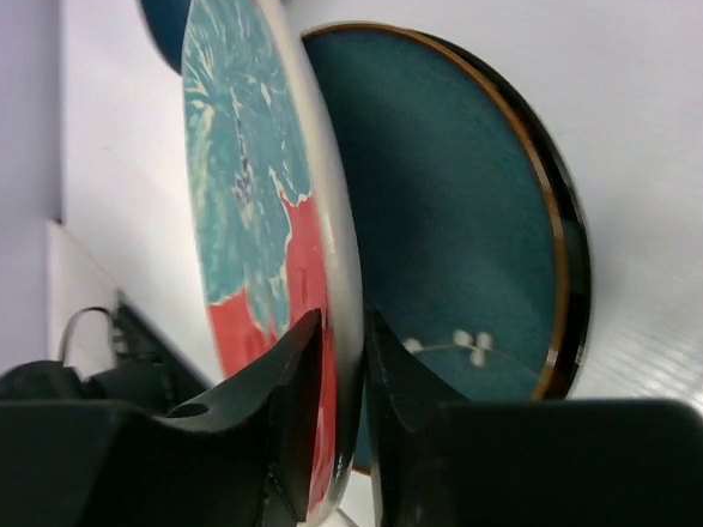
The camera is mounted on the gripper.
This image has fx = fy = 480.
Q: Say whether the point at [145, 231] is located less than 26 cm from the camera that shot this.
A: No.
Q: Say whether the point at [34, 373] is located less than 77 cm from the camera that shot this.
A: Yes.
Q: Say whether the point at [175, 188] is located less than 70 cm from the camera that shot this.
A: Yes.
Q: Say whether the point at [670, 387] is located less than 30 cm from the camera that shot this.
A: Yes.
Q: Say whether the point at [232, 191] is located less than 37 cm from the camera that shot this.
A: Yes.
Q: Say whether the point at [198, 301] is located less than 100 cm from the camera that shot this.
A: Yes.
